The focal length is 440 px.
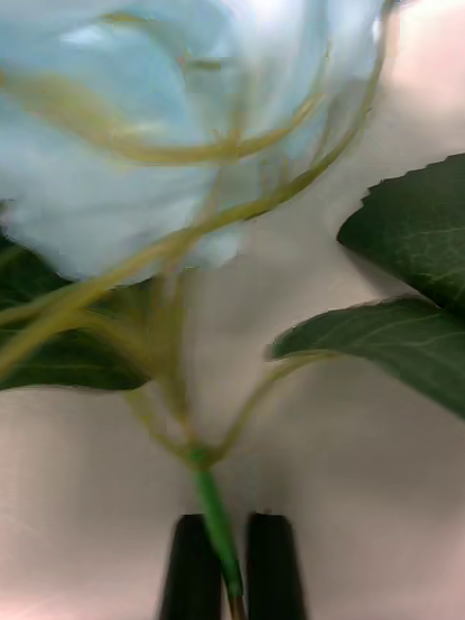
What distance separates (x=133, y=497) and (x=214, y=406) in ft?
0.093

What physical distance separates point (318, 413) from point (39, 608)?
79mm

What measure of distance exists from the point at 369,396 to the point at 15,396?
0.085 metres

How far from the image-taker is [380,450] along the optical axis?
11.1 cm

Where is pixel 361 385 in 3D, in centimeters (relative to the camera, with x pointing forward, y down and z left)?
(11.1, 1.9, -3.2)

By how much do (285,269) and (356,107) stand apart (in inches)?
1.81

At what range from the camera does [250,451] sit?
0.107m

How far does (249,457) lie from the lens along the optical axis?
0.107 m

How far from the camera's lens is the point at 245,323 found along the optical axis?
0.107 meters

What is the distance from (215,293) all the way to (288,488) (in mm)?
51

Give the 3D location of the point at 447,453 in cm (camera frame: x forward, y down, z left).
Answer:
(11.3, 3.7, -5.6)

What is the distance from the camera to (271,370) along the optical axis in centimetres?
10.8

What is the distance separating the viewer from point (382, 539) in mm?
111

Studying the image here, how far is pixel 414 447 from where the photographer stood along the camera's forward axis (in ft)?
0.368

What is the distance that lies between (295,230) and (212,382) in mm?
43

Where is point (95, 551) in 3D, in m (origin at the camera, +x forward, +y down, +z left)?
(0.102, 0.056, 0.032)

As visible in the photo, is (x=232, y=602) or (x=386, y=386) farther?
(x=386, y=386)

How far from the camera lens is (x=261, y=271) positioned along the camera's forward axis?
10.8 centimetres

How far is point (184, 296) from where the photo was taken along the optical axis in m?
0.102
